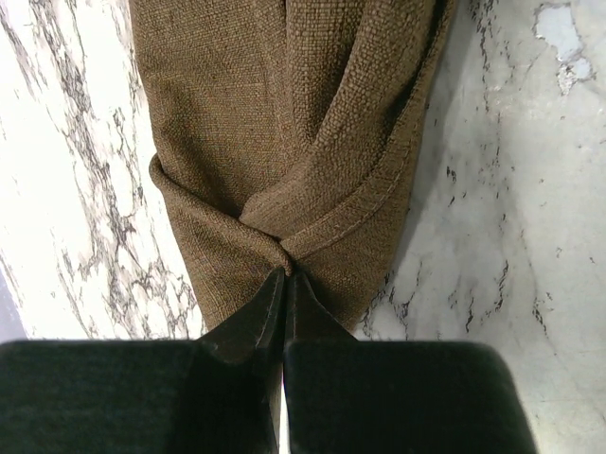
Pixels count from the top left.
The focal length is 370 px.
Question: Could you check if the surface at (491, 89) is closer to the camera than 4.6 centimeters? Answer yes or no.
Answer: no

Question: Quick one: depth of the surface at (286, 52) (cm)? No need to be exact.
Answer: 11 centimeters.

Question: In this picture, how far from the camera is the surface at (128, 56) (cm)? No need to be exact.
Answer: Maybe 18 centimeters.

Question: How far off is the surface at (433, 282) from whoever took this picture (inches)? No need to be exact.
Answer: Approximately 5 inches.

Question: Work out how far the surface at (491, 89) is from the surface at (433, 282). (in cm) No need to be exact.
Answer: Just about 6 centimeters.

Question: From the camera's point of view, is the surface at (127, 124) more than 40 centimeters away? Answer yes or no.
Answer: no

